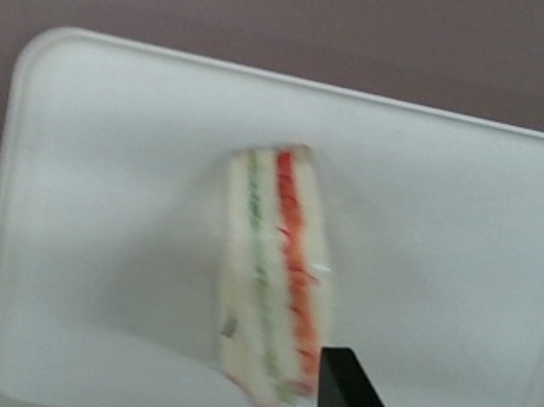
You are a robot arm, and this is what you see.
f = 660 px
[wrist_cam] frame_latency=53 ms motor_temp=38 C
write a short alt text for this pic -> wrapped sandwich in a white tray
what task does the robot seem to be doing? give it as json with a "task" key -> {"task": "picking up or placing a wrapped sandwich in a white tray"}
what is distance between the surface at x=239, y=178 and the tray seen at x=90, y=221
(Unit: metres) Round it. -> Around 0.10 m.
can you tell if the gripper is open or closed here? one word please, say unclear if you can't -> unclear
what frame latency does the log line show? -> the frame latency is 53 ms.
